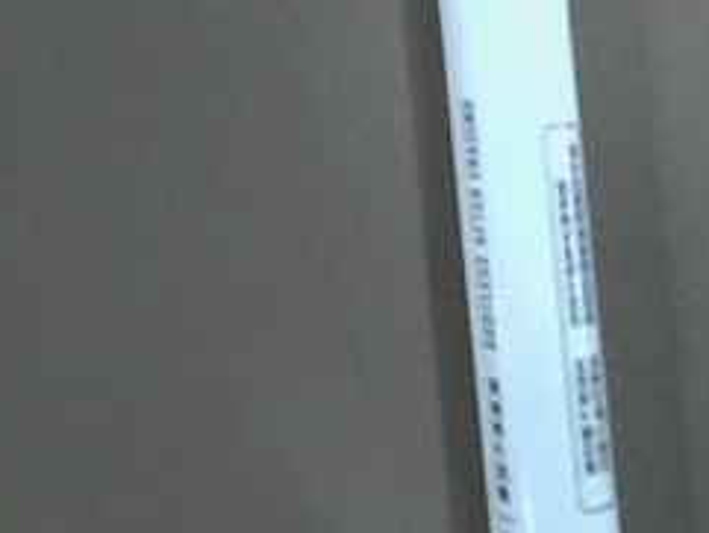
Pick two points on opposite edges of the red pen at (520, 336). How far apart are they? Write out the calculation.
Actual span ≈ 1.5 cm
Endpoints: (471, 341), (597, 329)
Span in pixels = √((597 − 471)² + (341 − 329)²) = 127 px
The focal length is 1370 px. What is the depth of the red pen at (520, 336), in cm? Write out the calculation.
Depth = focal length × actual span / span in pixels = 1370 × 1.5 / 127 = 16.2 cm
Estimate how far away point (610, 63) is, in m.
0.175
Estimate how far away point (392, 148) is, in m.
0.173
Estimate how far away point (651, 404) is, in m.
0.172
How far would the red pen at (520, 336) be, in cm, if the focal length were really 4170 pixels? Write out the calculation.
Depth = focal length × actual span / span in pixels = 4170 × 1.5 / 127 = 49.3 cm
